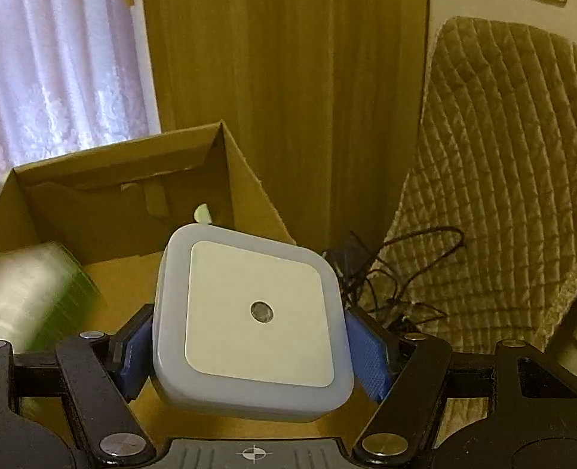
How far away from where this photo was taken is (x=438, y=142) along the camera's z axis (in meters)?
0.717

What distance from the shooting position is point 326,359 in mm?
118

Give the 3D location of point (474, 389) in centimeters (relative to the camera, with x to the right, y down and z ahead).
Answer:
(3.9, 3.3, 8.5)

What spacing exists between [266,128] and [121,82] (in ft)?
2.852

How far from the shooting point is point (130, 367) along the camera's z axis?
97 millimetres

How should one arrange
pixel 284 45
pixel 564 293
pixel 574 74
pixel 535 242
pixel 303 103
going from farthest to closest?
pixel 303 103, pixel 284 45, pixel 535 242, pixel 564 293, pixel 574 74

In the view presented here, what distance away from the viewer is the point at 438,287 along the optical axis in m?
0.772

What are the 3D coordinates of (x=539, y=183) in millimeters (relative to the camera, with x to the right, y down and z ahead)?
(337, -63, 530)

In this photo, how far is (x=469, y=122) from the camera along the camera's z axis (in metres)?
0.643

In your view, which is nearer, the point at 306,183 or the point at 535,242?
the point at 535,242

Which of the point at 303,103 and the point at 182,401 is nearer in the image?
the point at 182,401

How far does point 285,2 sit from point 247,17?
6.8 centimetres

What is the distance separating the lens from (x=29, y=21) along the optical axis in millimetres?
1139

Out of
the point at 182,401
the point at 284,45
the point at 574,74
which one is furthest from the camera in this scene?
the point at 284,45

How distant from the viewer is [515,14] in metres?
0.555

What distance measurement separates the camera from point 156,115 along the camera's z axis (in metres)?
0.689

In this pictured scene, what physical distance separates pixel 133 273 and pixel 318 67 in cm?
48.6

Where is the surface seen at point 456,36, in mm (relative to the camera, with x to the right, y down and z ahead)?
(272, -307, 623)

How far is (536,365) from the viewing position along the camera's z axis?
3.17 inches

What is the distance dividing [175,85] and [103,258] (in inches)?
13.20

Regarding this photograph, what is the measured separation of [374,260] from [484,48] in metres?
0.435

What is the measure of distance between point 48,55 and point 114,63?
0.229 meters

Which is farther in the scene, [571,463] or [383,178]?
[383,178]
